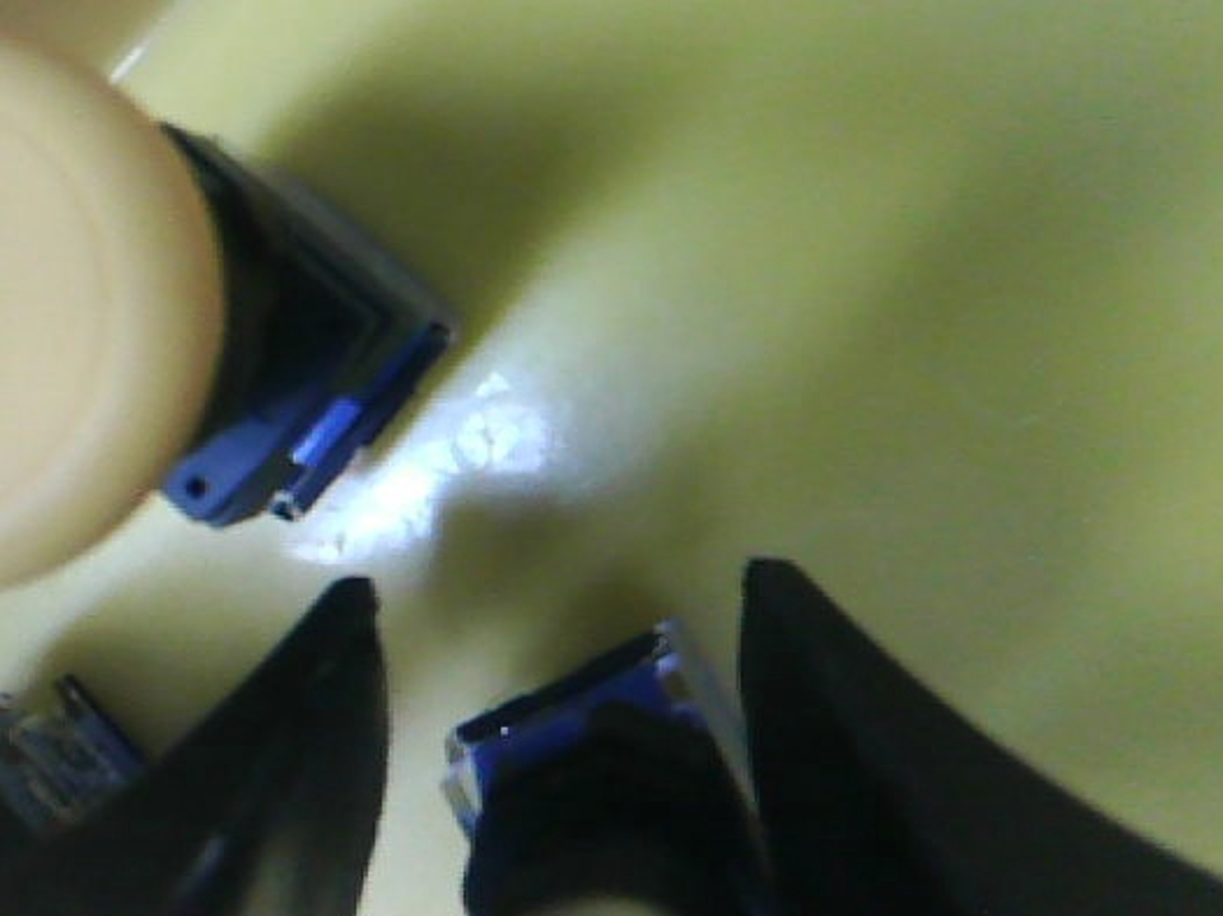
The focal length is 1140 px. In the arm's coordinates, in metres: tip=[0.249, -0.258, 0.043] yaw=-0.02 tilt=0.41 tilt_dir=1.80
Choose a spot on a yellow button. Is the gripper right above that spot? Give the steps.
Yellow button: at (574, 805)
Going straight down, the gripper lands at: (604, 604)
Error right in the picture: about -0.001 m
Error up in the picture: about -0.012 m
Picture right, in the arm's axes = (cos(yaw), sin(yaw)) = (cos(-0.02), sin(-0.02)) = (1.000, -0.020)
Picture up, in the arm's axes = (-sin(yaw), cos(yaw)) = (0.020, 1.000)
Move = error right * picture right + error up * picture up = -0.001 * (1.000, -0.020) + (-0.012) * (0.020, 1.000) = (-0.001, -0.012) m
Goal = tip + move = (0.249, -0.258) + (-0.001, -0.012) = (0.248, -0.270) m
Length of the move = sqrt((-0.001)^2 + (-0.012)^2) = 0.012 m
Lined up (within 0.02 m)? 0.012 < 0.02, so yes
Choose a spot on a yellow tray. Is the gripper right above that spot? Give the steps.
Yellow tray: at (930, 164)
Going straight down, the gripper lands at: (604, 604)
Error right in the picture: about 0.042 m
Error up in the picture: about 0.054 m
Picture right, in the arm's axes = (cos(yaw), sin(yaw)) = (cos(-0.02), sin(-0.02)) = (1.000, -0.020)
Picture up, in the arm's axes = (-sin(yaw), cos(yaw)) = (0.020, 1.000)
Move = error right * picture right + error up * picture up = 0.042 * (1.000, -0.020) + 0.054 * (0.020, 1.000) = (0.043, 0.053) m
Goal = tip + move = (0.249, -0.258) + (0.043, 0.053) = (0.292, -0.205) m
Length of the move = sqrt(0.043^2 + 0.053^2) = 0.068 m
Lined up (within 0.02 m)? 0.068 >= 0.02, so no
